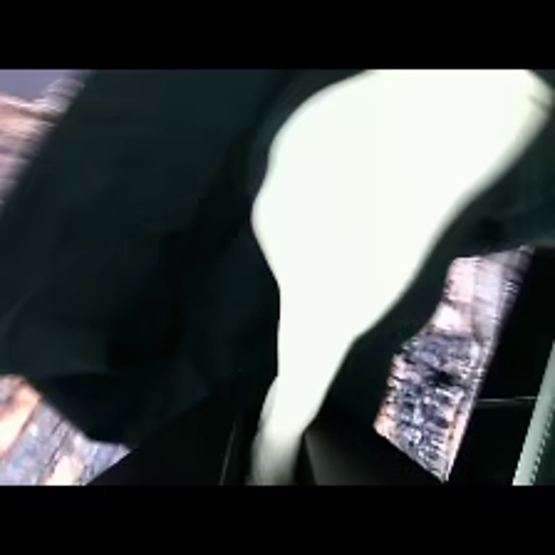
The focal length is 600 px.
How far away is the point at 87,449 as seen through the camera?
29.1cm

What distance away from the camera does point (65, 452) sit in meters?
0.291

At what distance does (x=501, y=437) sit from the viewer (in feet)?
1.279

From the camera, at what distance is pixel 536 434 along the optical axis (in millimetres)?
390

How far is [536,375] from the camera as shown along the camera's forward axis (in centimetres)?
40.1

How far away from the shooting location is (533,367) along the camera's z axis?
0.402m
